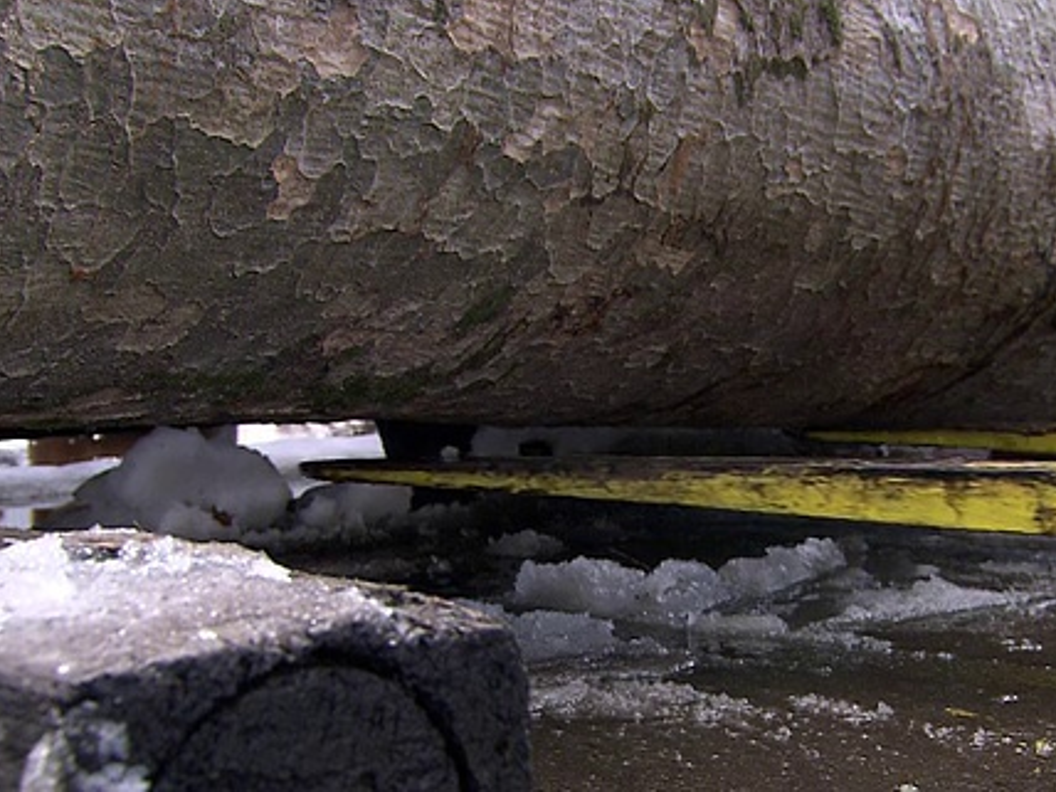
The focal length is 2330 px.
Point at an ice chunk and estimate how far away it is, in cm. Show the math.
Location: (183, 489)
Opposite edges: (48, 519), (287, 484)
Span in the image = √((287 - 48)² + (519 - 484)²) = 242 px
Physical span ≈ 22.7 cm
Depth = focal length · physical span / span in the image = 2330 · 22.7 / 242 = 218.6 cm
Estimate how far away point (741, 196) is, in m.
1.627
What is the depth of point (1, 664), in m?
1.052
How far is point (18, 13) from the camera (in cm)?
131.2
